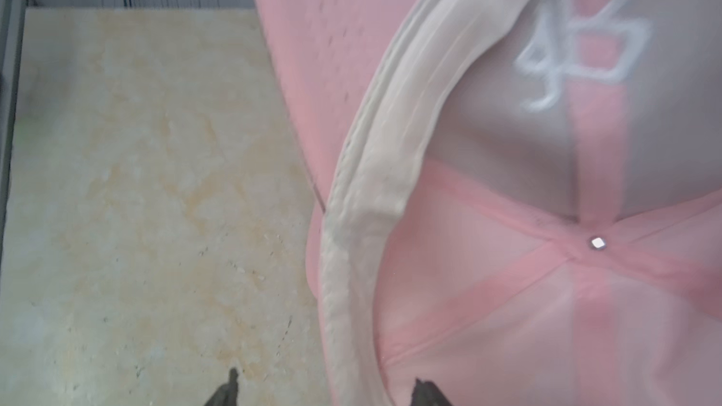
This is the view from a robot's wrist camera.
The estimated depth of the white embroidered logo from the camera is 4 in.
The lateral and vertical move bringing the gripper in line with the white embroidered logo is 3 in right and 3 in up.
